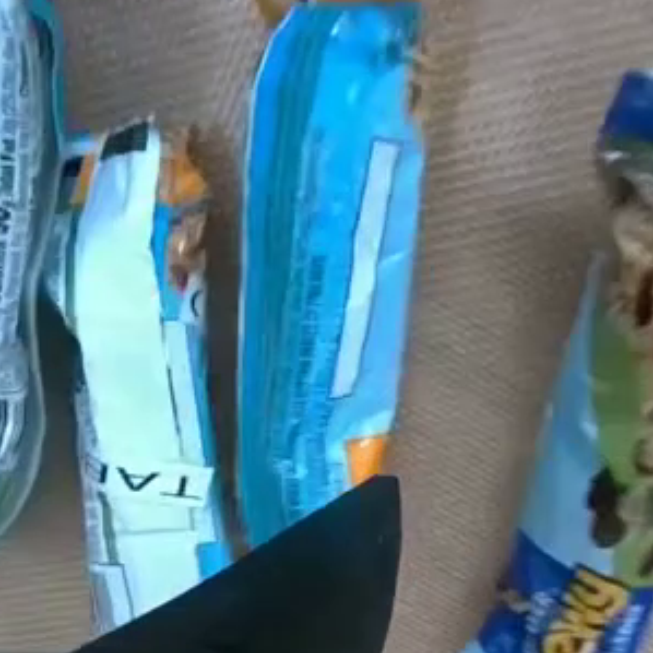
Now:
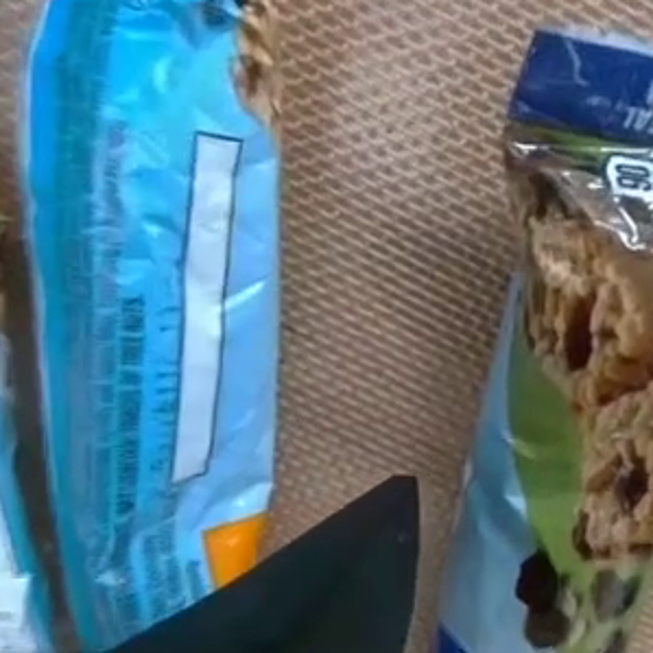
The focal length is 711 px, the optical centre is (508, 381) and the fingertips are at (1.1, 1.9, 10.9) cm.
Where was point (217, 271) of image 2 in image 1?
[376, 239]
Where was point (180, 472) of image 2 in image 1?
[336, 391]
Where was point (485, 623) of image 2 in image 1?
[558, 527]
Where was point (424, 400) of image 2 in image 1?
[517, 347]
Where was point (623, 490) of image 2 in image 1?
out of view
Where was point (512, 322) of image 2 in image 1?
[594, 287]
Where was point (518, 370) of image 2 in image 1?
[597, 324]
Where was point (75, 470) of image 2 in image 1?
[262, 384]
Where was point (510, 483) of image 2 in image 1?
[584, 412]
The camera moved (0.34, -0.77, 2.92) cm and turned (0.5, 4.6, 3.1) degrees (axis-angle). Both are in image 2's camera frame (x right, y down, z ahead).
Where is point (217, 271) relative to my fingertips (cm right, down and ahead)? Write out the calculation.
In image 1: (376, 239)
Lens distortion: small
With the camera's turn undone = (376, 239) rotated by (-0.5, -4.6, -3.1) degrees = (309, 252)
Shift in x = 309 - 217 = 92 px
Pixels from centre = 309 - 508 = -199 px
Depth = (focal length * move right - pixels from centre * move ahead) / shift = (711 * 0.34 - (-199) * 2.92) / 92 = (241.74 - (-581.08)) / 92 = 822.82 / 92 = 8.9 cm
Right of the camera = (x - centre x) * depth / focal length = (217 - 508) * 8.9 / 711 = -3.6 cm
Down from the camera = (y - centre y) * depth / focal length = (271 - 381) * 8.9 / 711 = -1.4 cm
Offset = (right, down, depth) - fingertips = (-3.6, -1.4, 8.9) - (1.1, 1.9, 10.9) = (-4.7, -3.3, -2.0) cm
If I closed now, would that point be between the fingertips? no
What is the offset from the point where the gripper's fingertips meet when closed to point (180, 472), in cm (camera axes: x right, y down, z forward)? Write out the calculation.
In image 1: (336, 391)
Lens distortion: small
With the camera's turn undone = (336, 391) rotated by (-0.5, -4.6, -3.1) degrees = (275, 409)
Shift in x = 275 - 180 = 95 px
Pixels from centre = 275 - 508 = -233 px
Depth = (focal length * move right - pixels from centre * move ahead) / shift = (711 * 0.34 - (-233) * 2.92) / 95 = (241.74 - (-680.36)) / 95 = 922.1 / 95 = 9.7 cm
Right of the camera = (x - centre x) * depth / focal length = (180 - 508) * 9.7 / 711 = -4.5 cm
Down from the camera = (y - centre y) * depth / focal length = (472 - 381) * 9.7 / 711 = 1.2 cm
Offset = (right, down, depth) - fingertips = (-4.5, 1.2, 9.7) - (1.1, 1.9, 10.9) = (-5.6, -0.7, -1.2) cm
If I closed now, would that point be between the fingertips? no
